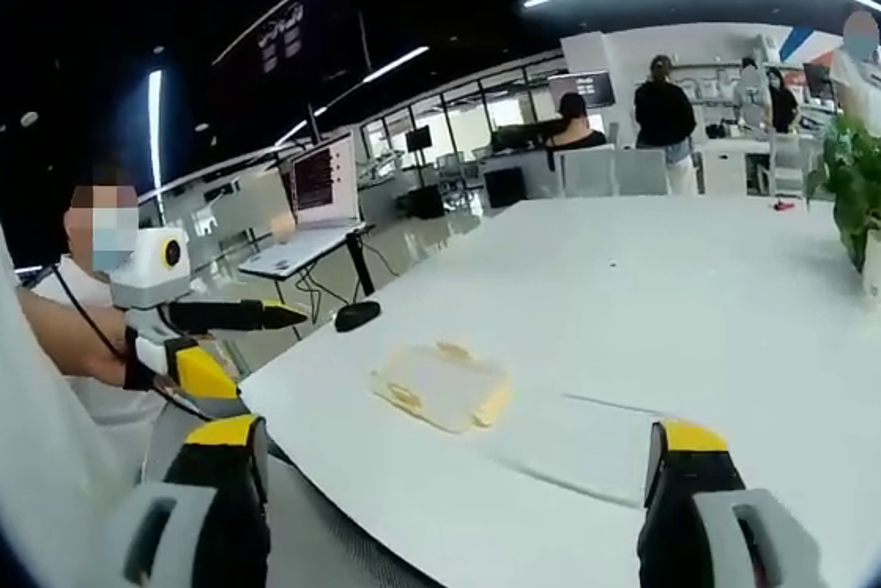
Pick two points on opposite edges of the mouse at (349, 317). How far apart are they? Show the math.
Actual size ≈ 9.6 cm
Endpoints: (334, 325), (377, 304)
Size in the image = √((377 − 334)² + (325 − 304)²) = 48 px
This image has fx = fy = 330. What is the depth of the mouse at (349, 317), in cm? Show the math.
Distance = focal length × actual size / size in the image = 330 × 9.6 / 48 = 66.0 cm
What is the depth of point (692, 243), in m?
0.586
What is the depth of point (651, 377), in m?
0.316
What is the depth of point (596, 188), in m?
1.285
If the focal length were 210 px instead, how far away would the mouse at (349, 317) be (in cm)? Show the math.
Distance = focal length × actual size / size in the image = 210 × 9.6 / 48 = 42.0 cm
